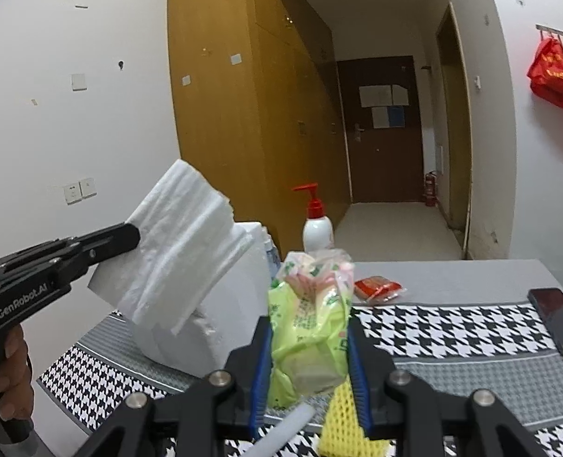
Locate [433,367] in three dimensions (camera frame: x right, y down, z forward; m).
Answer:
(0.185, 0.170, 0.281)

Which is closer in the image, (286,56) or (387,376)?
(387,376)

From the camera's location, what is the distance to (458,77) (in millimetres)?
2004

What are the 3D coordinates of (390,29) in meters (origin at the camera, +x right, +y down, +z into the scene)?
(1.372, -2.749, 2.944)

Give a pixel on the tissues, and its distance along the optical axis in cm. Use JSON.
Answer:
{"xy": [174, 256], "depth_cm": 19.8}

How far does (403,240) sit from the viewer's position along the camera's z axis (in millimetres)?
2501

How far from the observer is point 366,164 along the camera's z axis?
374.0cm

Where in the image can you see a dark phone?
[561,321]

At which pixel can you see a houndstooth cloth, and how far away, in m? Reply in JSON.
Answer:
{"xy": [471, 321], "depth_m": 0.339}

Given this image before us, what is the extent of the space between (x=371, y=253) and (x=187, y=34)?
2197 mm

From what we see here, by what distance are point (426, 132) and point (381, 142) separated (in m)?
0.656

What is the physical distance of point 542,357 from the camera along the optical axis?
0.221m

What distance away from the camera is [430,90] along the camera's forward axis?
3.014 m

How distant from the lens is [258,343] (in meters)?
0.098

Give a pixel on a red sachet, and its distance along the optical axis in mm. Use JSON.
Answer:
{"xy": [378, 288], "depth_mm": 438}

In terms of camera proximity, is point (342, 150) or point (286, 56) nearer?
point (286, 56)

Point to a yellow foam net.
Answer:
[348, 432]

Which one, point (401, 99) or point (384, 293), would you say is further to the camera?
point (401, 99)

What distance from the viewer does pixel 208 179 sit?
5.599 ft

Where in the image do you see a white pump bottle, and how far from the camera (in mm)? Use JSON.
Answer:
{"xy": [318, 226], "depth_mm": 432}

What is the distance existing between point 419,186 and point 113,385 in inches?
155.39

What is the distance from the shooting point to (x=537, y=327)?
0.271 metres

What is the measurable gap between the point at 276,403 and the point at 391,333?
315 mm
